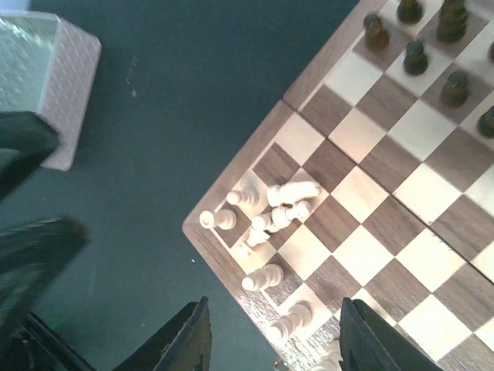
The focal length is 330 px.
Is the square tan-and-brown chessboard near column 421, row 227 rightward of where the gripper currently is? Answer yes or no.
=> yes
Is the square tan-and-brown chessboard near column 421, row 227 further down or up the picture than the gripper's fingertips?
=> up
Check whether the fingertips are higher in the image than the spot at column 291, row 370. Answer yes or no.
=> yes
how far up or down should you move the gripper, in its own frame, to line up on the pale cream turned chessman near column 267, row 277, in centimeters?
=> 7.6 centimeters down
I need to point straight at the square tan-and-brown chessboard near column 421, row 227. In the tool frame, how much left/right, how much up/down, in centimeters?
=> 9.5 centimeters right, then 3.4 centimeters down
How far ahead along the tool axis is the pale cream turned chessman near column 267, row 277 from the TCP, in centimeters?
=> 11.3 centimeters
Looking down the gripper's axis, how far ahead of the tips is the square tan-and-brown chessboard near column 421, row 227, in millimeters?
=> 112 millimeters
